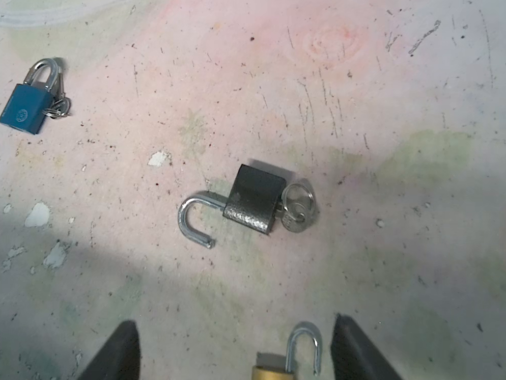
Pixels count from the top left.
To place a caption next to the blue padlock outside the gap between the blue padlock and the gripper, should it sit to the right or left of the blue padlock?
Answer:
Left
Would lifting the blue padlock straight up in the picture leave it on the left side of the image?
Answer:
Yes
